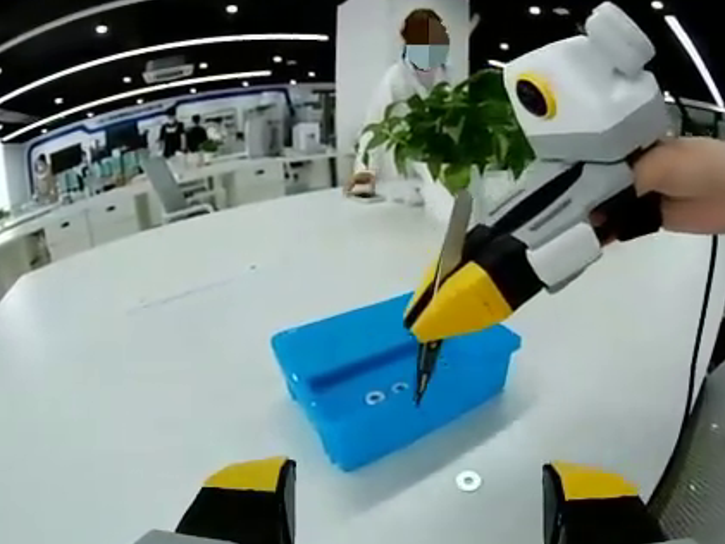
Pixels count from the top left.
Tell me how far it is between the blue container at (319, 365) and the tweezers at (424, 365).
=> 5.7 in
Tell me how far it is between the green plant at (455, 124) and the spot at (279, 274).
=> 16.7 in
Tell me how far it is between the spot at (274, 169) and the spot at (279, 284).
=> 91.5 in
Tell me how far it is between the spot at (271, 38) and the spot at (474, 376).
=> 200.2 in
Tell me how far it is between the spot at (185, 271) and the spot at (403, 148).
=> 19.7 in
